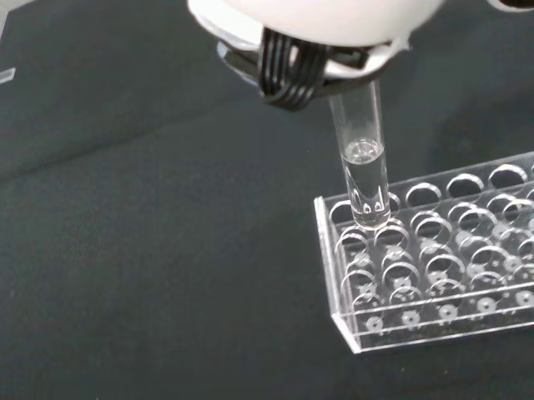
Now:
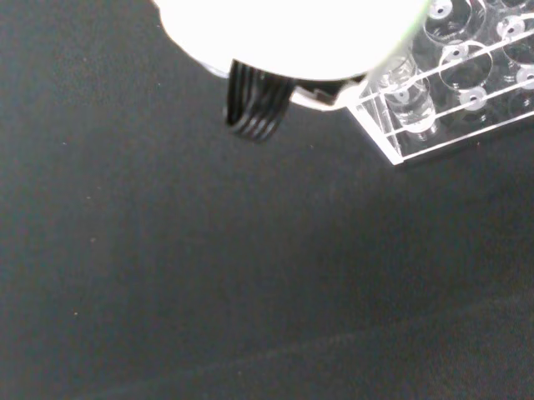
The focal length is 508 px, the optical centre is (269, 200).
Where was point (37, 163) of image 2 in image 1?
[63, 317]
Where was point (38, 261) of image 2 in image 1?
out of view
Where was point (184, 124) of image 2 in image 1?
[197, 304]
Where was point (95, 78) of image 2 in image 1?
[128, 256]
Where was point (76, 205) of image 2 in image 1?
[93, 358]
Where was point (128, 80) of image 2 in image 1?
[155, 262]
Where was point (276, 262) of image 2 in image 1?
out of view
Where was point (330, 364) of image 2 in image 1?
out of view
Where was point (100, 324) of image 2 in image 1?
out of view
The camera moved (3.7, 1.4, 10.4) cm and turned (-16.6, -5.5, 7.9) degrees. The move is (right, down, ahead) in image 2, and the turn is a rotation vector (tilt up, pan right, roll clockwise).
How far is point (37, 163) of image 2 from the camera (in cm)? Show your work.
In image 1: (63, 317)
Lens distortion: small
With the camera's turn undone = (63, 317) rotated by (16.6, 5.5, -7.9) degrees = (130, 189)
Shift in x = 130 - 37 = 93 px
Pixels from centre = 130 - 269 = -139 px
Depth = (focal length × move right - pixels from centre × move ahead) / shift = (508 × 3.7 - (-139) × 10.4) / 93 = (1879.6 - (-1445.6)) / 93 = 3325.2 / 93 = 35.8 cm
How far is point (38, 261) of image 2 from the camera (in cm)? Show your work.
In image 1: out of view, so can't triangulate
Estimated depth ≈ 33.6 cm
